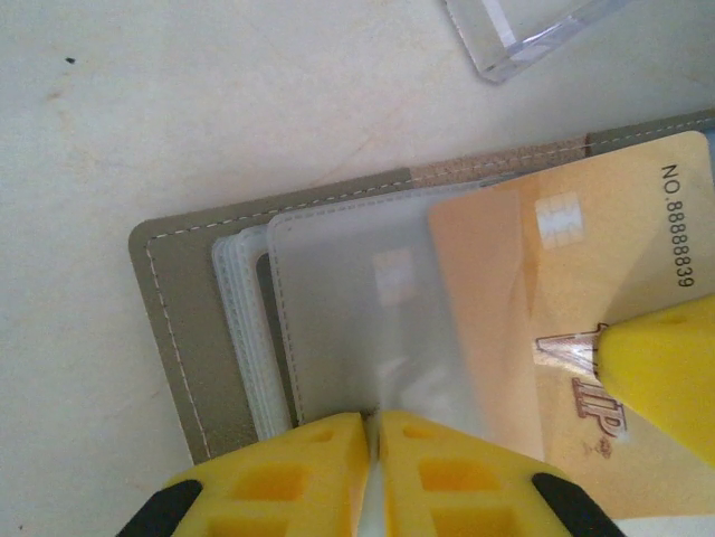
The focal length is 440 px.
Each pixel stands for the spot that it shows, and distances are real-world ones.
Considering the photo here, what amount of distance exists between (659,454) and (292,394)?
0.09 m

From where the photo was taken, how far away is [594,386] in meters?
0.10

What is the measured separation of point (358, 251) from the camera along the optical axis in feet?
0.28

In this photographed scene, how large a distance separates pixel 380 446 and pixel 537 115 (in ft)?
0.27

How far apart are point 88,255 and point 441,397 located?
0.08 metres

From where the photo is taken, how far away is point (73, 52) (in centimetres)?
7.8

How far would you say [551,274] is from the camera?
0.314ft

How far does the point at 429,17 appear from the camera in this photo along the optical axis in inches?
3.70

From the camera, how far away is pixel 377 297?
8.8 centimetres

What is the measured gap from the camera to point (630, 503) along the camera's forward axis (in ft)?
0.34

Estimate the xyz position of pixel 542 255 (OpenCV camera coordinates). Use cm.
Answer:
(4.0, -0.3, 9.5)

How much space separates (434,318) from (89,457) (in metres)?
0.08

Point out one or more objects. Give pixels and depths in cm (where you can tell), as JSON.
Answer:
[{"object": "tan credit card", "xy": [580, 270], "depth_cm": 9.5}, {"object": "card holder", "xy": [179, 323], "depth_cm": 9.0}, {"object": "clear plastic case", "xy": [525, 34]}]

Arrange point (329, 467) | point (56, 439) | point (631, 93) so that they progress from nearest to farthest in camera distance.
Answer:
point (329, 467)
point (56, 439)
point (631, 93)

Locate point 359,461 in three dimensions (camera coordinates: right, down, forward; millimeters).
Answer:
(0, 36, 83)

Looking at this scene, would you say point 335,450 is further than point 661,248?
No

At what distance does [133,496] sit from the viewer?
0.09 meters
